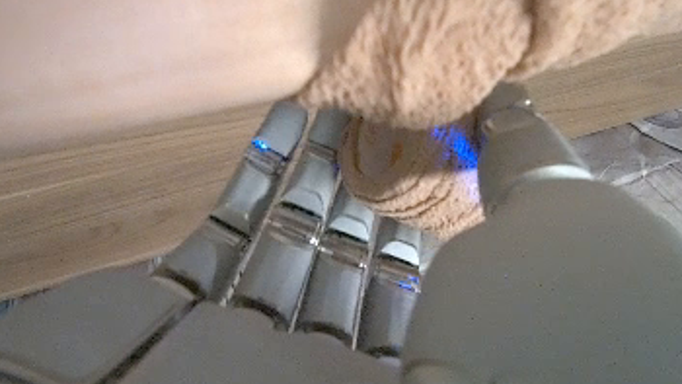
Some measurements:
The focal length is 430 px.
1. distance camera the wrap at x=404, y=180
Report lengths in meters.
0.118 m
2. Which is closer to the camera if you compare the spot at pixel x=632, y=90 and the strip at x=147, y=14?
The strip at x=147, y=14
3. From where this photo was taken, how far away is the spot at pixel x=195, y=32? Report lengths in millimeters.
89 mm
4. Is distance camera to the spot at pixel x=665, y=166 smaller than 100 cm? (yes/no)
Yes
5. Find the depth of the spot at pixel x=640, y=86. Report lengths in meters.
0.645 m
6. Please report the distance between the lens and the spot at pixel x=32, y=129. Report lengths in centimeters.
8.7 cm
